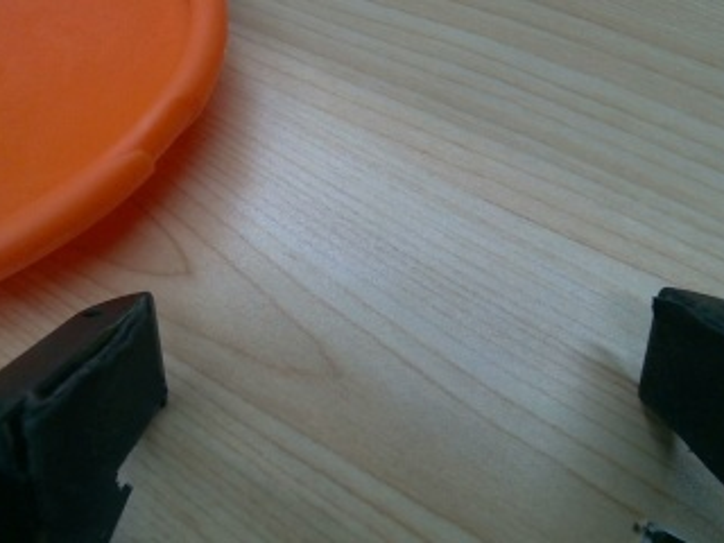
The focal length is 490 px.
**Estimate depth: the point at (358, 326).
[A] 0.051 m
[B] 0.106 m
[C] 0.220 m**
B

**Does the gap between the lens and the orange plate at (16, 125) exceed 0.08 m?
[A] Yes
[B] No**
A

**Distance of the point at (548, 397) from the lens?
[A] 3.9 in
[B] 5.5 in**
A

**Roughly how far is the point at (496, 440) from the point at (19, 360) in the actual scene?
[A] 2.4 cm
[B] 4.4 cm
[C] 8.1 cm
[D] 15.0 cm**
C

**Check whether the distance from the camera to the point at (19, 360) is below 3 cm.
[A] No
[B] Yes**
A

